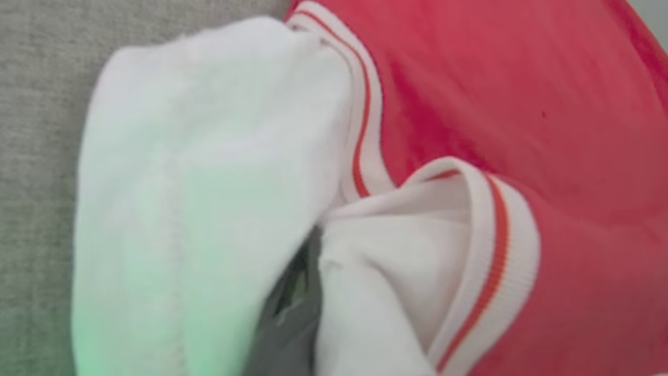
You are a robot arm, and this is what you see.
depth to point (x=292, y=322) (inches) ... 3
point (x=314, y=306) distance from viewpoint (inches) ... 3
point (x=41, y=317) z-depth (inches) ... 4
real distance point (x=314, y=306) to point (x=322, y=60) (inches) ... 3
